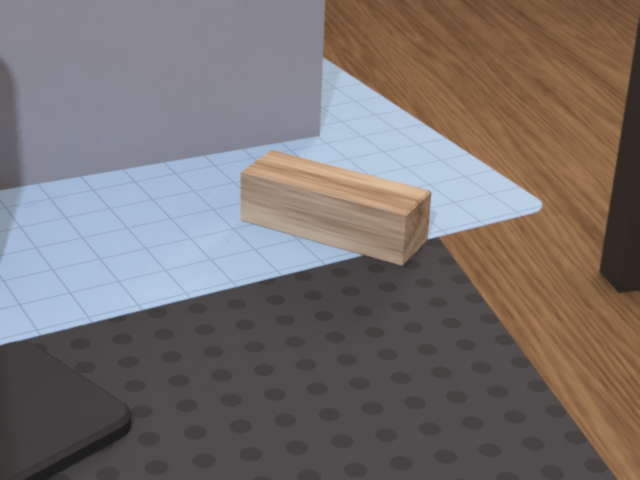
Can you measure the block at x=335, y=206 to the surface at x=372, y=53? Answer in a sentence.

The block at x=335, y=206 and the surface at x=372, y=53 are 263.3 centimetres apart.

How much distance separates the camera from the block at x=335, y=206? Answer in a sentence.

In camera coordinates, the block at x=335, y=206 has a depth of 61.4 centimetres.

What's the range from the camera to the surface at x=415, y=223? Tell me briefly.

The depth of the surface at x=415, y=223 is 61.2 centimetres.

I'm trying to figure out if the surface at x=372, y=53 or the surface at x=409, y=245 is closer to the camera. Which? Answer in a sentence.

Of the two, the surface at x=372, y=53 and the surface at x=409, y=245, the one nearest the camera is the surface at x=409, y=245.

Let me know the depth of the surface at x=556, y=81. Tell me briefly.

The surface at x=556, y=81 sits 308.7 centimetres from the camera.

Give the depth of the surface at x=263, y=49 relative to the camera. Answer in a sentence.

The distance from the camera to the surface at x=263, y=49 is 69.8 centimetres.

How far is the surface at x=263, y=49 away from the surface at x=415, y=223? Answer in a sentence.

The distance separating the surface at x=263, y=49 and the surface at x=415, y=223 is roughly 14.7 centimetres.

